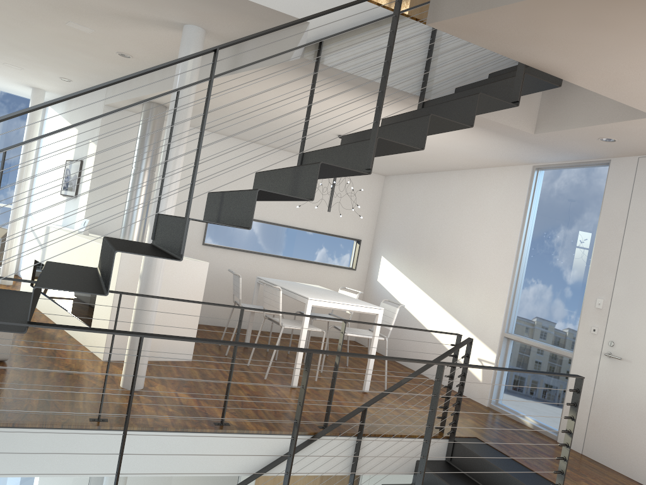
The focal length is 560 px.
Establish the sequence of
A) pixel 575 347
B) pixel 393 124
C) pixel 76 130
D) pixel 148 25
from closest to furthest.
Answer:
pixel 393 124, pixel 148 25, pixel 575 347, pixel 76 130

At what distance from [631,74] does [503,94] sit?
58cm

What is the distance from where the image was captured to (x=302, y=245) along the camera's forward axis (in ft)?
23.1

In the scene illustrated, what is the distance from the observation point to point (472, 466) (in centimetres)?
367

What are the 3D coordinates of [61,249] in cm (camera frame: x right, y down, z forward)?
(-250, -7, 534)

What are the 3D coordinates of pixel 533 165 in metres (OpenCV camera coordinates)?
(1.86, -0.81, 4.96)

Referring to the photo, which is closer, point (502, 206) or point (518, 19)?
point (518, 19)

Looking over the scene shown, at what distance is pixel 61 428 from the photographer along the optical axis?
9.53ft

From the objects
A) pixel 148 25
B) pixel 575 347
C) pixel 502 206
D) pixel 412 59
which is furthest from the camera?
pixel 502 206

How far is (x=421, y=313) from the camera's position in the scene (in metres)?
6.12

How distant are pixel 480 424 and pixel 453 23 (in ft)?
10.2

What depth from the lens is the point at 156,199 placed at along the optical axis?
3646 mm

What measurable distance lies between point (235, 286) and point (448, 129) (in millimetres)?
3107

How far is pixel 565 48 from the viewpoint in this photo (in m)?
2.47

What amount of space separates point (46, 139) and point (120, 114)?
2.13 meters

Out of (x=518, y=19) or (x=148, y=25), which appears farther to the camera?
(x=148, y=25)

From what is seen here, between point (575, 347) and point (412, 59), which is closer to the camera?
point (412, 59)

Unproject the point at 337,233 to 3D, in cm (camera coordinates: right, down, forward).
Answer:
(19, -30, 713)

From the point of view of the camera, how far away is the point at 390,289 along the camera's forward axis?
6.76m

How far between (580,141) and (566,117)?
1.03 feet

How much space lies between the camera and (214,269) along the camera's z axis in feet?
21.4

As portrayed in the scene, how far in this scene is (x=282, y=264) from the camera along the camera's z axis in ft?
22.5

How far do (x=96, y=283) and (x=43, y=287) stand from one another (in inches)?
12.8
